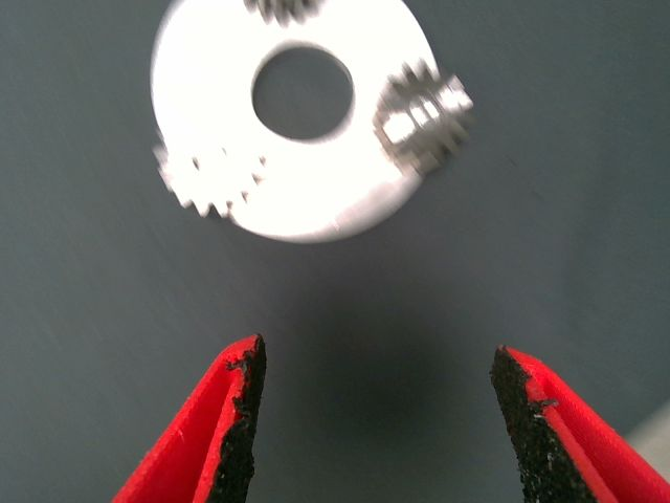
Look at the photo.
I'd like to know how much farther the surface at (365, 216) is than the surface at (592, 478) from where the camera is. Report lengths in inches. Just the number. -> 5.3
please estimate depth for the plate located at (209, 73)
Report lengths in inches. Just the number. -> 7.2
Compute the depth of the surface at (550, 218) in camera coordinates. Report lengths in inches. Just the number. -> 8.5
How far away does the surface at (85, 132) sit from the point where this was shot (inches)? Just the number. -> 7.2
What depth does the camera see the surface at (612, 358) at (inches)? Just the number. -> 8.7
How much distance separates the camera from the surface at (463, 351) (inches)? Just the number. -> 8.3
